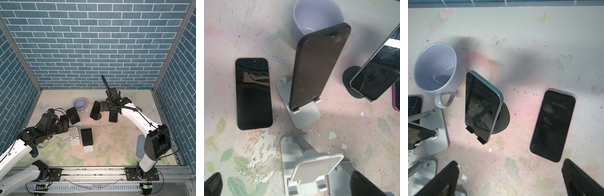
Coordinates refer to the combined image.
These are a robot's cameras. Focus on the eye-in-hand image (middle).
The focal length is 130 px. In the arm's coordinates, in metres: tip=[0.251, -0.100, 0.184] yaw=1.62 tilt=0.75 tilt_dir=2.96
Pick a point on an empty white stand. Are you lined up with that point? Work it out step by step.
Empty white stand: at (315, 168)
Spot straight below the gripper: (264, 153)
Offset right in the picture ≈ 0.062 m
Offset up in the picture ≈ -0.011 m
Picture right, in the arm's axes = (cos(yaw), sin(yaw)) = (cos(1.62), sin(1.62)) = (-0.049, 0.999)
Picture up, in the arm's axes = (-sin(yaw), cos(yaw)) = (-0.999, -0.049)
Move = offset right · picture right + offset up · picture up = 0.062 · (-0.049, 0.999) + (-0.011) · (-0.999, -0.049) = (0.008, 0.062) m
Target = tip + move = (0.251, -0.100) + (0.008, 0.062) = (0.259, -0.038) m
Length of the move = √(0.008² + 0.062²) = 0.063 m
Lined up (within 0.02 m)? 0.063 ≥ 0.02, so no
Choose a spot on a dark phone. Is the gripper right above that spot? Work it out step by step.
Dark phone: at (319, 66)
Spot straight below the gripper: (264, 153)
Offset right in the picture ≈ 0.060 m
Offset up in the picture ≈ 0.116 m
Picture right, in the arm's axes = (cos(yaw), sin(yaw)) = (cos(1.62), sin(1.62)) = (-0.049, 0.999)
Picture up, in the arm's axes = (-sin(yaw), cos(yaw)) = (-0.999, -0.049)
Move = offset right · picture right + offset up · picture up = 0.060 · (-0.049, 0.999) + 0.116 · (-0.999, -0.049) = (-0.119, 0.054) m
Target = tip + move = (0.251, -0.100) + (-0.119, 0.054) = (0.132, -0.046) m
Length of the move = √((-0.119)² + 0.054²) = 0.131 m
Lined up (within 0.02 m)? 0.131 ≥ 0.02, so no
